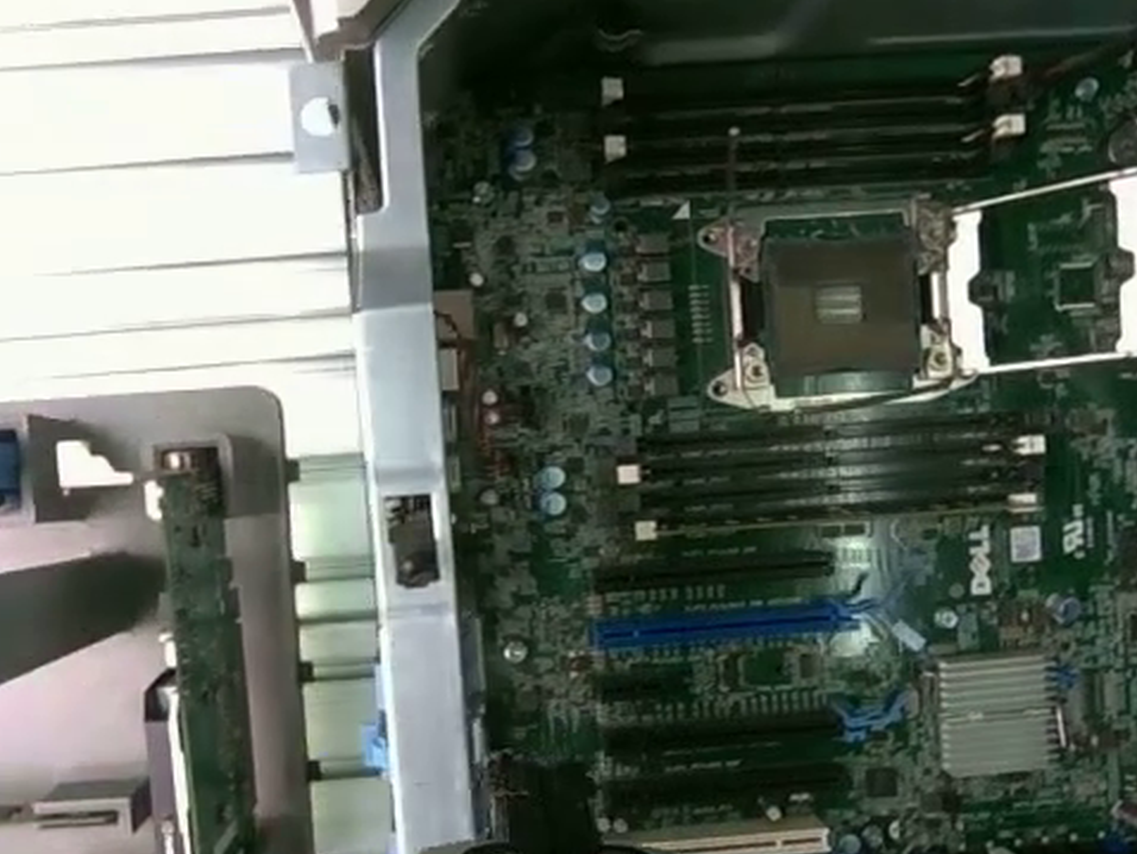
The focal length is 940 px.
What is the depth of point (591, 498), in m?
0.35
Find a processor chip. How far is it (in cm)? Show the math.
Pixel: (840, 296)
Endpoints: (768, 309), (922, 303)
Apparent size = sqrt((922 - 768)^2 + (309 - 303)^2) = 154 px
Physical size ≈ 5.8 cm
Depth = focal length * physical size / apparent size = 940 * 5.8 / 154 = 35.4 cm
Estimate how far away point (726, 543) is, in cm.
35.1
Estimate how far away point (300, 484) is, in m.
0.36
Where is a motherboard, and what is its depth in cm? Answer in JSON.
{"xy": [826, 355], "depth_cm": 34.7}
